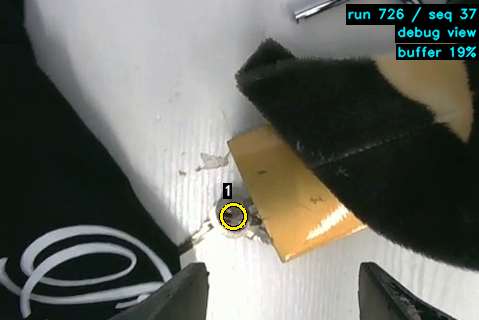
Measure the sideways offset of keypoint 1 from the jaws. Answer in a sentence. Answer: Lining my fingers up with keypoint 1 takes a sideways move of 0.025 metres left.
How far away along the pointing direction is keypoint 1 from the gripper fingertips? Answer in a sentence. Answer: Looking down the gripper's axis, the fingertips are behind keypoint 1 by 0.062 metres.
